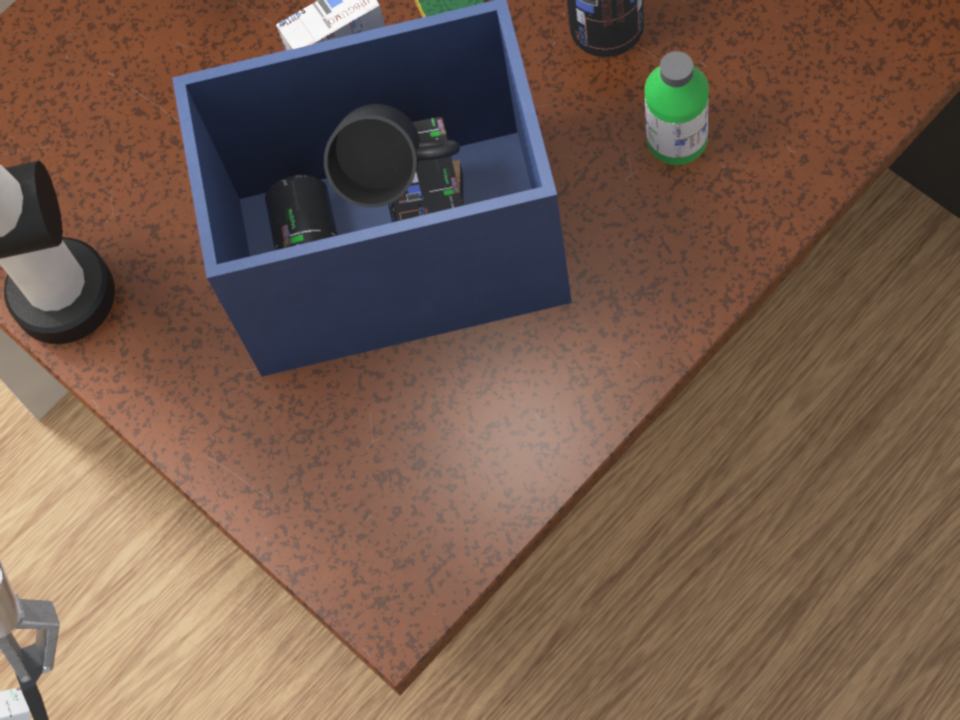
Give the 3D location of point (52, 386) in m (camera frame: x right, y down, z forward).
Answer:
(-0.594, 0.037, 2.606)

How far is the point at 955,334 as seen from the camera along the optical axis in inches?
100.23

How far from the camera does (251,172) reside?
179.7 centimetres

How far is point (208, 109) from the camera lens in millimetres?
1682

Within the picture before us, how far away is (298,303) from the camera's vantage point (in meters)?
1.64

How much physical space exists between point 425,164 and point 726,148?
0.30 meters

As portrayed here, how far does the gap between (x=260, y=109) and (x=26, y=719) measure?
2.127 ft

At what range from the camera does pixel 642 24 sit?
1.85 metres

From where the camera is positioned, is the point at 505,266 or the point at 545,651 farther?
the point at 545,651

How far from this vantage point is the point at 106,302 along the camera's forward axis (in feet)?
5.87

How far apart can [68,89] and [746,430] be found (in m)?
1.06

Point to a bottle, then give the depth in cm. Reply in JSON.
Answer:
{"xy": [676, 110], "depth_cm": 171.8}

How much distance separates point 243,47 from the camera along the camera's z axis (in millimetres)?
1909

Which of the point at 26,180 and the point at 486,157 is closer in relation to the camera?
the point at 26,180

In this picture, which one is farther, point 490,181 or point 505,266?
point 490,181

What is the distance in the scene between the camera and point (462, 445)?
1.72m

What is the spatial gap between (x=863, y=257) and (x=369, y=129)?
1.12 meters

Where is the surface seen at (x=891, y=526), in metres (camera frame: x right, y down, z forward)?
(0.538, 0.218, 2.453)
